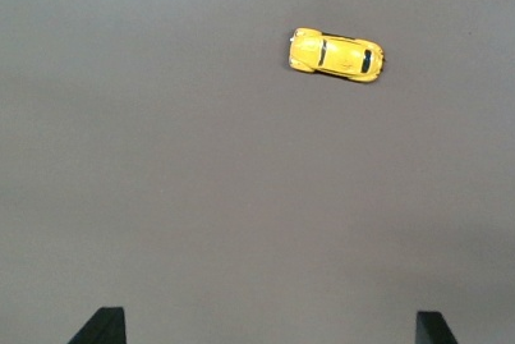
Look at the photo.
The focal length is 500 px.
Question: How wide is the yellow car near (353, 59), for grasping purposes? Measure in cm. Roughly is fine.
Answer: approx. 4 cm

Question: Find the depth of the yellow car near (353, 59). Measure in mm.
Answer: approx. 548 mm

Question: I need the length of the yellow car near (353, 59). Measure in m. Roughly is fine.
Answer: approx. 0.11 m

